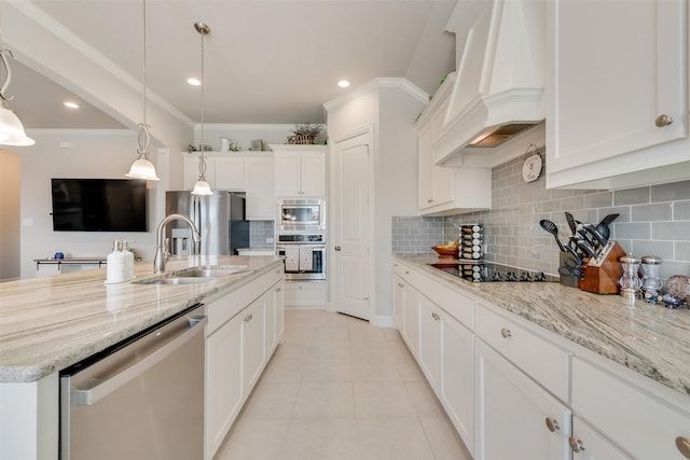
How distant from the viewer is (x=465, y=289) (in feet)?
4.39

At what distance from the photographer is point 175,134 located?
14.0ft

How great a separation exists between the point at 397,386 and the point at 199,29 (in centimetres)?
336

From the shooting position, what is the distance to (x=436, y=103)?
2561 mm

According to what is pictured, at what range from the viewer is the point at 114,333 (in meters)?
0.71

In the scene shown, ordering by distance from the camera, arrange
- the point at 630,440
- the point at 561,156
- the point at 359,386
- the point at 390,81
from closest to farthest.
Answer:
the point at 630,440 → the point at 561,156 → the point at 359,386 → the point at 390,81

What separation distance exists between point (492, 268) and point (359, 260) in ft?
5.96

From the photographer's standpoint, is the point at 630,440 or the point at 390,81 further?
the point at 390,81

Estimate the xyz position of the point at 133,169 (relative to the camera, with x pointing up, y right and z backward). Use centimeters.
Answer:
(40, -140, -187)

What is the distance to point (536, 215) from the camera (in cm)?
177

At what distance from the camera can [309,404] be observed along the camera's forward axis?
1.84 metres

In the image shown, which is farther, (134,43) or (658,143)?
(134,43)

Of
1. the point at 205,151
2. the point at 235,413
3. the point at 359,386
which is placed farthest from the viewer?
the point at 205,151

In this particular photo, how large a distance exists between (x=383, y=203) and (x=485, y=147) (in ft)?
4.72

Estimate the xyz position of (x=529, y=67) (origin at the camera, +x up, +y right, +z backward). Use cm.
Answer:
(73, 82, -126)

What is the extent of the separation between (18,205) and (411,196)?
6654mm

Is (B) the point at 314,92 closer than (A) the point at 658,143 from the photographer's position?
No

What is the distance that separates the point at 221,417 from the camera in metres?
1.38

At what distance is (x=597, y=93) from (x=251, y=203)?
431 centimetres

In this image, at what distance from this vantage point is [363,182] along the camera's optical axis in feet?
11.6

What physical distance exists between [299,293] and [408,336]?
201 centimetres

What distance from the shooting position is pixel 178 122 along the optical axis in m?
4.36

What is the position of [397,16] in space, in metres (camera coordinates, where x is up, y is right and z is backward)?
(1.78, 0.44, -2.37)
